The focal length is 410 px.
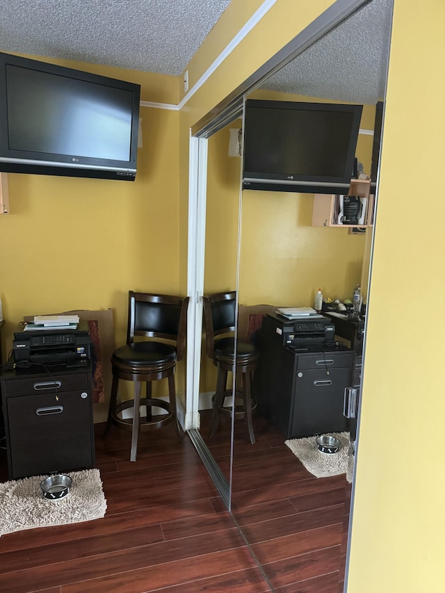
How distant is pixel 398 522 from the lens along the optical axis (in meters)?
0.97

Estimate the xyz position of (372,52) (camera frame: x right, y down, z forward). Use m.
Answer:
(0.38, -0.61, 1.04)

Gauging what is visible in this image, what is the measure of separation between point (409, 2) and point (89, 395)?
2.32 m

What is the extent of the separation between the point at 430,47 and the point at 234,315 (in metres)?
1.54

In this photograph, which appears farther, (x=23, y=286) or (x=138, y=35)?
(x=23, y=286)

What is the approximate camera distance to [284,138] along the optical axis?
1.61 m

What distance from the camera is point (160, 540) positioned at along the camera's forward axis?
2006 mm

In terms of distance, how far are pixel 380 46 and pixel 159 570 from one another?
6.90 feet

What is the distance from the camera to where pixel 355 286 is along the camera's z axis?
113cm

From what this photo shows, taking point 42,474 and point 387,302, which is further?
point 42,474

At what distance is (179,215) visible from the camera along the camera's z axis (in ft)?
10.2

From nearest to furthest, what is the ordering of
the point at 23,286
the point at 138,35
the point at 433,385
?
the point at 433,385
the point at 138,35
the point at 23,286

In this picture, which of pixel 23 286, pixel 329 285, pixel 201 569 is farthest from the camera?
pixel 23 286

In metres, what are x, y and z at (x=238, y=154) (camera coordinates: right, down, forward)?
(0.08, -0.72, 2.11)

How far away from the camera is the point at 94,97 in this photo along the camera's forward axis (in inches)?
93.0

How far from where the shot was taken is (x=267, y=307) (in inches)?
71.1

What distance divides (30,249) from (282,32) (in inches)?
83.7

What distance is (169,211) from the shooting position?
10.2 feet

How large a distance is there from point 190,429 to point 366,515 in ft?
6.85

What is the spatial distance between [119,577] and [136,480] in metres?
0.68

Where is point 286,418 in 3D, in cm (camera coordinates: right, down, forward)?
(26, 49, 165)

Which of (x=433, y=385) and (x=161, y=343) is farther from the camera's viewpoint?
(x=161, y=343)

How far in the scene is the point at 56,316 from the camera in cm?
276
